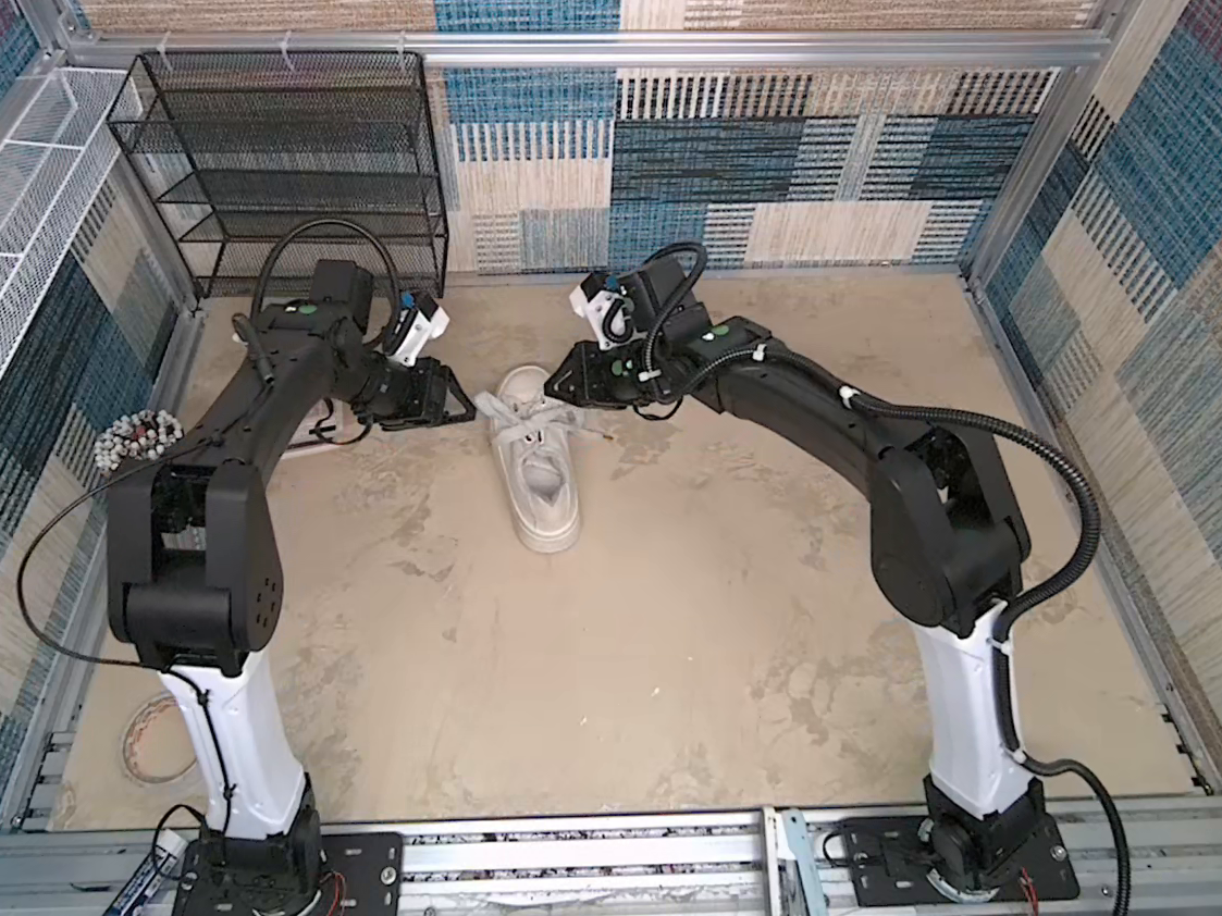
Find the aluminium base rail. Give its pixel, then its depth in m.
(1148, 865), 0.752 m
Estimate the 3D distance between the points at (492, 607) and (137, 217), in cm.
71.2
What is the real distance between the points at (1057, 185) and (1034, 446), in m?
0.74
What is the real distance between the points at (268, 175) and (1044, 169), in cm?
103.8
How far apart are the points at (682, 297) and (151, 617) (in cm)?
50.2
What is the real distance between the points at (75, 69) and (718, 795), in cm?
104.2
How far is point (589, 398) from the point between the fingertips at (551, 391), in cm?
11.3
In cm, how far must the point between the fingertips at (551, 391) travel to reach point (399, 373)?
19.0
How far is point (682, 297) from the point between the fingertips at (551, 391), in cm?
22.9
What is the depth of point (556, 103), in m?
1.05
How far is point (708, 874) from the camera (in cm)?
76.5
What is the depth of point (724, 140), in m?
1.10
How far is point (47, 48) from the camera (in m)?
0.93
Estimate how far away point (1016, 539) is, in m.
0.58
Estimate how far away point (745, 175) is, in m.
1.14
